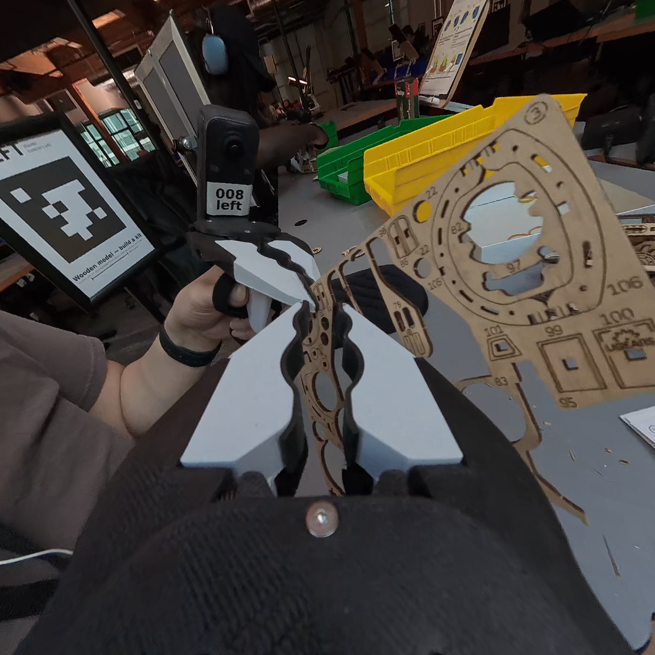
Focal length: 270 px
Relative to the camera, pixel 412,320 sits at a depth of 11.4 centimeters.
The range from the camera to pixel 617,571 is 14.1 centimeters.
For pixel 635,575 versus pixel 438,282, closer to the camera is pixel 438,282.
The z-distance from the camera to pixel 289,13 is 480.6 centimeters.
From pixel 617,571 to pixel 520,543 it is 16.9 centimeters.
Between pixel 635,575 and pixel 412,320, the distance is 17.8 centimeters.
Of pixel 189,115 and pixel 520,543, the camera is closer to pixel 520,543.
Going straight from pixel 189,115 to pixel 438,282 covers 70.0 centimeters.
